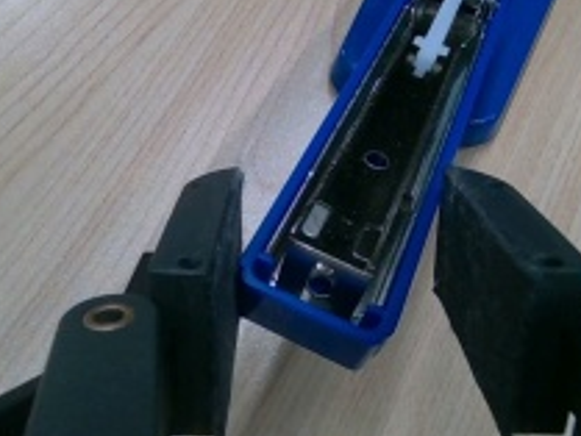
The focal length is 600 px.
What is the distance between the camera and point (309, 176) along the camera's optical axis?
101 millimetres

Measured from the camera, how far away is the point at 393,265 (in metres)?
0.092

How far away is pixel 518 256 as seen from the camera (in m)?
0.074

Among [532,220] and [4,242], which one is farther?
[4,242]

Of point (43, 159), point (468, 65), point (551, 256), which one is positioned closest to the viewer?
point (551, 256)

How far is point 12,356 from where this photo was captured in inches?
5.22

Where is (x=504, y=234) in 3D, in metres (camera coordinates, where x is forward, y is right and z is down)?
(0.078, 0.027, 0.002)

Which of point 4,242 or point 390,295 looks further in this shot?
point 4,242

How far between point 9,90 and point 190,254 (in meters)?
0.117

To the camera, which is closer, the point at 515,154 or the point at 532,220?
the point at 532,220

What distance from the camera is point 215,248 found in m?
0.077

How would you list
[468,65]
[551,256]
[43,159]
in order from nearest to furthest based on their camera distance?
[551,256] < [468,65] < [43,159]

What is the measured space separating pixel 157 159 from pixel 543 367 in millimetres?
112

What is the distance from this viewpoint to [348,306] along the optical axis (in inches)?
3.57

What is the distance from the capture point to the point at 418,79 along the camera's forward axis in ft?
0.414

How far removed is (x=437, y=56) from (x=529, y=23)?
0.066 m

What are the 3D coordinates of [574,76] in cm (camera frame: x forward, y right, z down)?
(18.4, 8.7, -4.4)

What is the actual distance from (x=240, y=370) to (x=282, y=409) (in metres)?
0.012

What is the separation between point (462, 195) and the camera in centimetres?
8.9

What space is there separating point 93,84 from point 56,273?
2.24 inches

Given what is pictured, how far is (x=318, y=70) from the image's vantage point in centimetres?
17.6

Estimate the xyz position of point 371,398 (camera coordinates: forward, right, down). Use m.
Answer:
(0.136, 0.018, 0.040)

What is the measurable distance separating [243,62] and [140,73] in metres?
0.030
